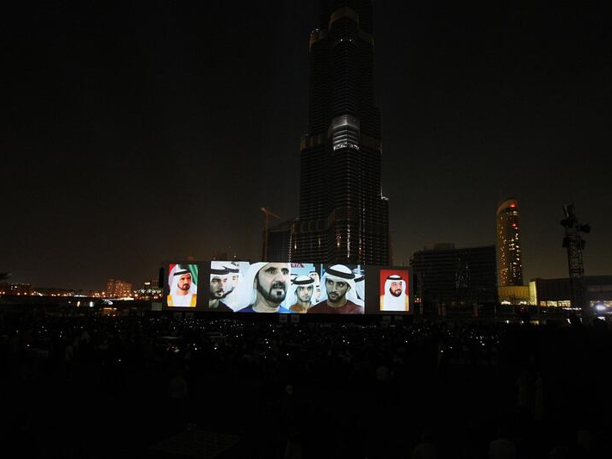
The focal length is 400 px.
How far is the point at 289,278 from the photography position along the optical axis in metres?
39.9

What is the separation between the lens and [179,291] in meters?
39.3

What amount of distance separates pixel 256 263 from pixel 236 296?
12.5 feet

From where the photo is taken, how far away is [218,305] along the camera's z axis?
38.9m

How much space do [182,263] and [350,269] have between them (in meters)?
17.1

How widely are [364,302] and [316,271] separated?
599 centimetres

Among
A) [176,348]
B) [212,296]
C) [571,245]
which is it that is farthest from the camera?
[212,296]

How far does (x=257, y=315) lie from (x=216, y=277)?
592cm

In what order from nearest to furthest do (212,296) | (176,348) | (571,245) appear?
(176,348)
(571,245)
(212,296)

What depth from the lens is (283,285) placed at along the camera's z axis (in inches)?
1569

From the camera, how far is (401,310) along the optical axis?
41.8m

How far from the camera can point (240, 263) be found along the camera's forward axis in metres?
39.9

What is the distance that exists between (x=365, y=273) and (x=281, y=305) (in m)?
9.34

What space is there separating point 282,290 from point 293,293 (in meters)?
1.06

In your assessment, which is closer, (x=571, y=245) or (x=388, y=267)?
(x=571, y=245)

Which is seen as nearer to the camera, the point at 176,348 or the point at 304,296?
the point at 176,348

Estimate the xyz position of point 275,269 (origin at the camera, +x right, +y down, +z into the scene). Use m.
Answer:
(-3.04, 3.99, 40.12)

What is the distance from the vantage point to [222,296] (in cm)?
3911

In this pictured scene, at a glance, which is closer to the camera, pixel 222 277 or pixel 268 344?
pixel 268 344

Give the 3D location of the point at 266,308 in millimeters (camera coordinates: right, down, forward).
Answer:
(-3920, 7844, 39417)

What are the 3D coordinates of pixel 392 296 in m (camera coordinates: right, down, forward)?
(9.00, 7.02, 41.82)

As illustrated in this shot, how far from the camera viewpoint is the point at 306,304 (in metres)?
39.9

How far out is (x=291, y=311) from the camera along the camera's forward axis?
1550 inches
